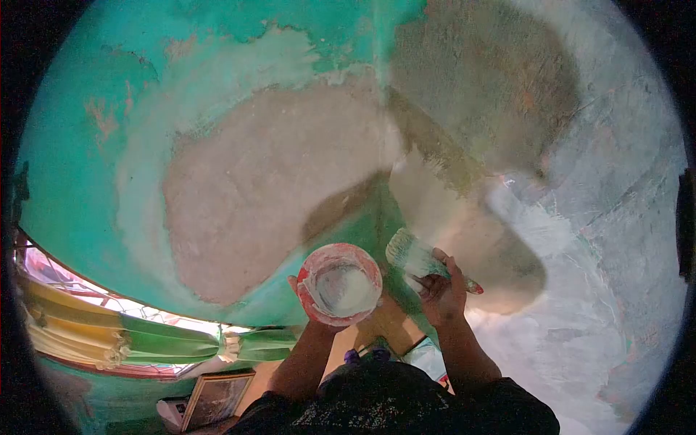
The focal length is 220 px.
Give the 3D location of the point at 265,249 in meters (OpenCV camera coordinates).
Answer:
(-0.241, 0.066, 0.577)

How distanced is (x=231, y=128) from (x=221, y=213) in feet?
0.571

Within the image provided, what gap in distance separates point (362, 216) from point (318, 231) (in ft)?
0.640

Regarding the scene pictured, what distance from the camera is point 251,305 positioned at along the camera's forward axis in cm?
74.9

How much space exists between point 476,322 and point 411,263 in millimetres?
584

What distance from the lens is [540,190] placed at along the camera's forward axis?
0.827 ft

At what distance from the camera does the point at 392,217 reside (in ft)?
2.756

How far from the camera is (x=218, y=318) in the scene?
67.4 centimetres

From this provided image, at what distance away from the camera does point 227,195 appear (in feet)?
1.211

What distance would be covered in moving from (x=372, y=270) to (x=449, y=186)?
24.6 cm

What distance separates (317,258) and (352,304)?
0.353 ft

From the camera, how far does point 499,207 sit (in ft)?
1.162

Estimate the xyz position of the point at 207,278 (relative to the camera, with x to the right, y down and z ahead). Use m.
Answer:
(-0.380, 0.137, 0.481)

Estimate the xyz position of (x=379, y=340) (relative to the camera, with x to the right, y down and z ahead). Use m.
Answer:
(0.209, 0.919, 1.618)

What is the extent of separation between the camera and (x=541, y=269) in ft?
1.020

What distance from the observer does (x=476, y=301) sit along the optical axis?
63.3 centimetres

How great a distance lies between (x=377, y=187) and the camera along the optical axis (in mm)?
719

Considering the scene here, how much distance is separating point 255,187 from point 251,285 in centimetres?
38.7
